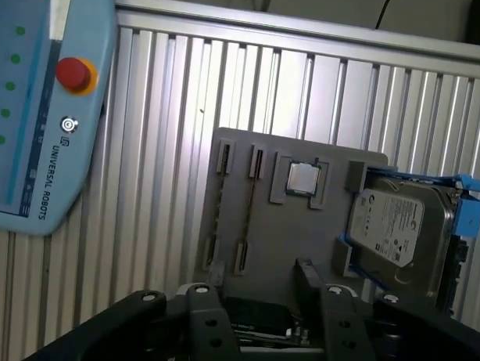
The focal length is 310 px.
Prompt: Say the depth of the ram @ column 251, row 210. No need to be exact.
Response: 14 inches

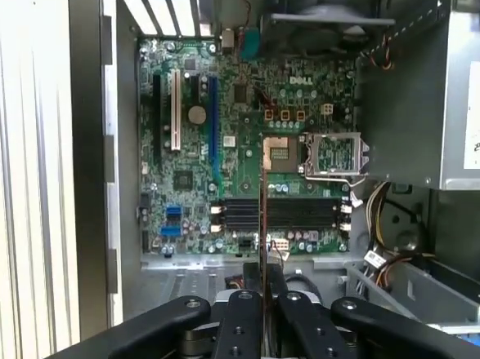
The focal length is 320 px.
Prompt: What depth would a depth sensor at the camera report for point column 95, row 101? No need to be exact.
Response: 8 inches

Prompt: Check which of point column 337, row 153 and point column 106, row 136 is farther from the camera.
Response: Point column 337, row 153

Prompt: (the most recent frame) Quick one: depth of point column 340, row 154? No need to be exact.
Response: 15 inches

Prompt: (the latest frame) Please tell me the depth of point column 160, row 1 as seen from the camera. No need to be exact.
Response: 11 inches

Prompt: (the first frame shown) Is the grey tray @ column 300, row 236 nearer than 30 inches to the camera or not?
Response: Yes

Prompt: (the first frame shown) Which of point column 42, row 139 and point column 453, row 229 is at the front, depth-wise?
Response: Point column 453, row 229

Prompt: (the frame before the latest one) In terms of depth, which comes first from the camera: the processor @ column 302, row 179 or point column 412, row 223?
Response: Point column 412, row 223

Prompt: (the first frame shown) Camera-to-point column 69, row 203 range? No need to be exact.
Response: 13 inches

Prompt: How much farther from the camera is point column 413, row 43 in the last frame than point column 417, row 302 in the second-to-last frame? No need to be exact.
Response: 7 inches

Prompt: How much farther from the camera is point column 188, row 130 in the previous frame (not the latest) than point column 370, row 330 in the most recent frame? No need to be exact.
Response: 10 inches

